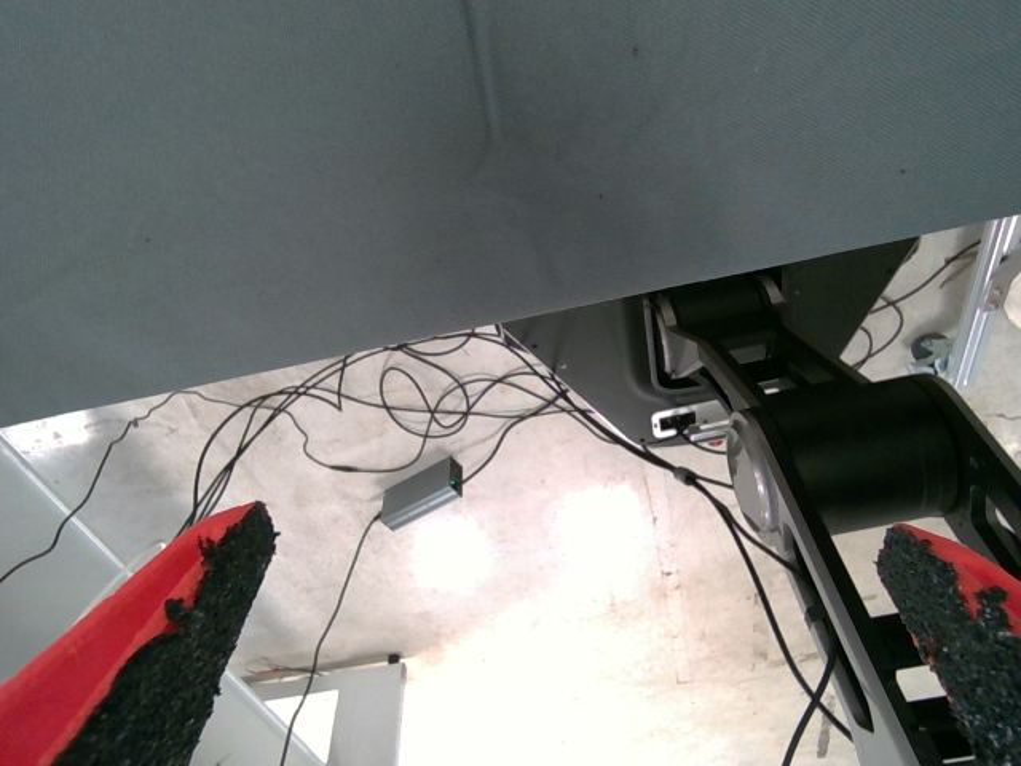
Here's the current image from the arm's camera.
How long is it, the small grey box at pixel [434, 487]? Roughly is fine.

About 0.2 m.

